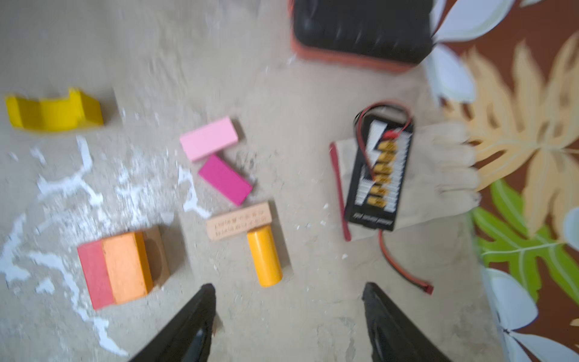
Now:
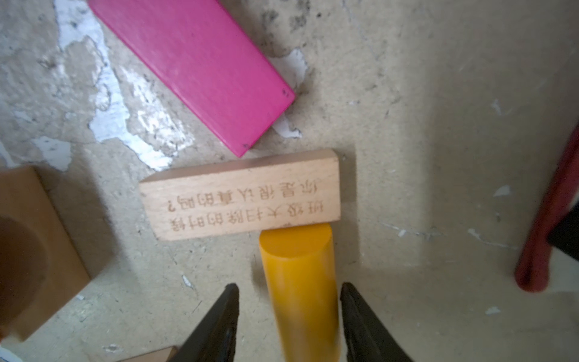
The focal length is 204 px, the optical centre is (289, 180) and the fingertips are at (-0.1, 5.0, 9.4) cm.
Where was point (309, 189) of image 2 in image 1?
[260, 213]
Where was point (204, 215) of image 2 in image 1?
[227, 228]
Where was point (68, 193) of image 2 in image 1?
[169, 233]
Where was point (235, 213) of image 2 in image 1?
[237, 225]
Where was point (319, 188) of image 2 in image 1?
[263, 212]
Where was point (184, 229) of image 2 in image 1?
[220, 234]
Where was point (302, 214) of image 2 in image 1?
[259, 222]
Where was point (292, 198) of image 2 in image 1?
[256, 217]
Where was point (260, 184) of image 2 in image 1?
[245, 214]
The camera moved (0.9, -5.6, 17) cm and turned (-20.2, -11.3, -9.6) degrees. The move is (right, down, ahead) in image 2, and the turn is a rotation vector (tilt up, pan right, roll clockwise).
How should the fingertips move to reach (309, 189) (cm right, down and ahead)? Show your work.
In image 1: (260, 213)
Lens distortion: small, but non-square pixels can throw off triangulation
Depth ≈ 7.7 cm
Right of the camera = (x - centre x) × depth / focal length = (309 - 289) × 7.7 / 204 = 0.8 cm
Down from the camera = (y - centre y) × depth / focal length = (189 - 180) × 7.7 / 204 = 0.3 cm
Offset = (right, down, depth) - fingertips = (0.8, 0.3, 7.7) - (-0.1, 5.0, 9.4) = (0.9, -4.7, -1.7) cm
Would closing now pinch that exact spot? no
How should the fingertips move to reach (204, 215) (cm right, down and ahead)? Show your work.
In image 1: (227, 228)
Lens distortion: small, but non-square pixels can throw off triangulation
Depth ≈ 8.0 cm
Right of the camera = (x - centre x) × depth / focal length = (204 - 289) × 8.0 / 204 = -3.3 cm
Down from the camera = (y - centre y) × depth / focal length = (215 - 180) × 8.0 / 204 = 1.4 cm
Offset = (right, down, depth) - fingertips = (-3.3, 1.4, 8.0) - (-0.1, 5.0, 9.4) = (-3.2, -3.6, -1.4) cm
Would closing now pinch that exact spot? no
